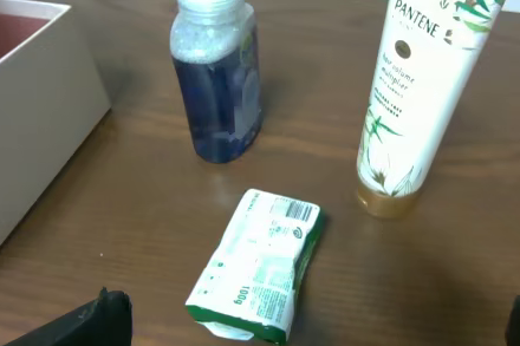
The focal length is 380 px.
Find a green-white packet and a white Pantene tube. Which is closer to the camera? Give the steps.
Green-white packet: pixel (242, 298), depth ≈ 19.7 cm
White Pantene tube: pixel (444, 5), depth ≈ 16.5 cm
Comparison: 16.5 < 19.7
Closer: white Pantene tube
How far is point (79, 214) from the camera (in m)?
0.264
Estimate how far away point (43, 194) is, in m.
0.274
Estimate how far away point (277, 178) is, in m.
0.297
